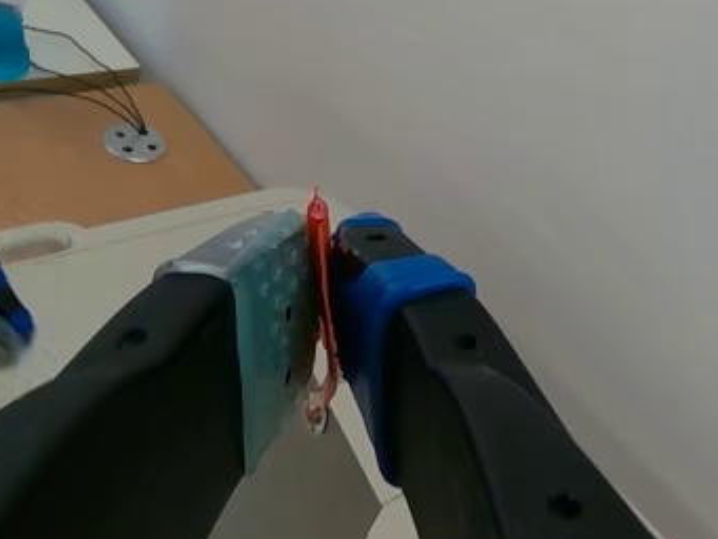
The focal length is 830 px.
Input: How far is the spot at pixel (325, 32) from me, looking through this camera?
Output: About 836mm.
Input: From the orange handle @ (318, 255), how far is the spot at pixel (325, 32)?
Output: About 749mm.
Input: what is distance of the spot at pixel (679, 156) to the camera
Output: About 583mm.
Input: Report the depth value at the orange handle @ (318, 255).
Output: About 127mm.
